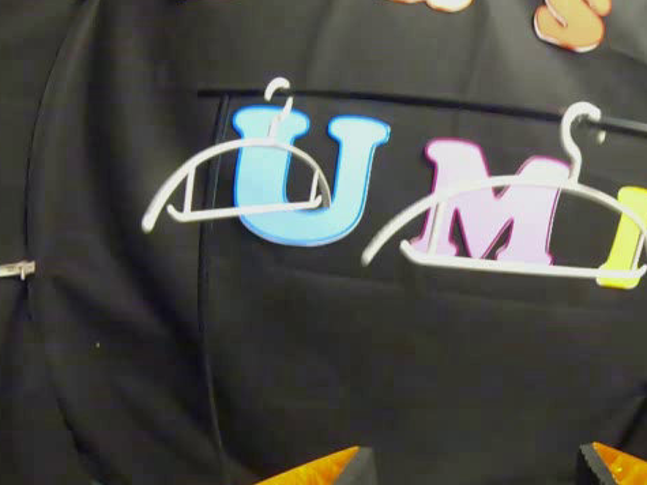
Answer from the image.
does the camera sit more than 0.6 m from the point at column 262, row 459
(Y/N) Y
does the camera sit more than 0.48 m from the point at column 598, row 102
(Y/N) Y
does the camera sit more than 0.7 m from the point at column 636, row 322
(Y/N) Y
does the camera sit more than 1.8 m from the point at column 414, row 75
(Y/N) N
